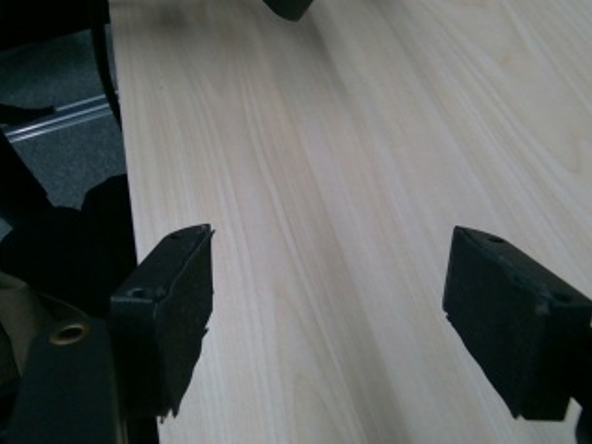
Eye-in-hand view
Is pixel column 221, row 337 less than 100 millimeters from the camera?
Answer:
No.
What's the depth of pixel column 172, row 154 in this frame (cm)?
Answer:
Around 24.4 centimeters.
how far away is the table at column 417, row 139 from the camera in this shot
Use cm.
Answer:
Around 23.0 centimeters.
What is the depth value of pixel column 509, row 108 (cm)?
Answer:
Around 23.2 centimeters.
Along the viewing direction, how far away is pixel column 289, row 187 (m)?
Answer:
Around 0.226 meters.
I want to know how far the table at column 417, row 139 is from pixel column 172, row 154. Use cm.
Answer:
Around 14.5 centimeters.
